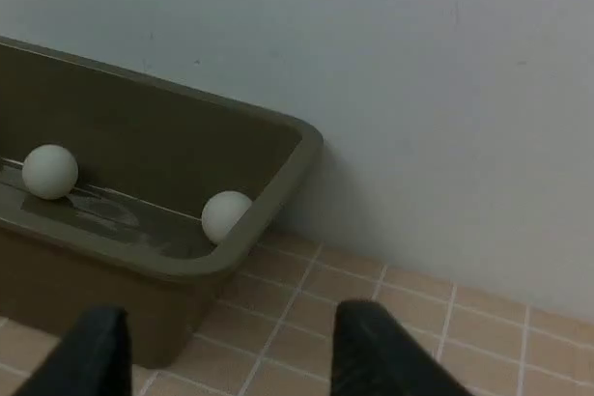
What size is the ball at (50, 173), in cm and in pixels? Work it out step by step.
True size ≈ 4.0 cm
Edges: (30, 153), (69, 192)
Size in the image = sqrt((69 - 30)^2 + (192 - 153)^2) = 55 px
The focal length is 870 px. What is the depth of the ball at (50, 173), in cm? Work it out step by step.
Distance from the camera = focal length * true size / size in the image = 870 * 4.0 / 55 = 63.3 cm
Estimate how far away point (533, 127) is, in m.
0.57
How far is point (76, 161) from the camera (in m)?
0.67
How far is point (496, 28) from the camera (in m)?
0.55
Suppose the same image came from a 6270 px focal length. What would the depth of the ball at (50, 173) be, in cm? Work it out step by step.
Distance from the camera = focal length * true size / size in the image = 6270 * 4.0 / 55 = 456.0 cm
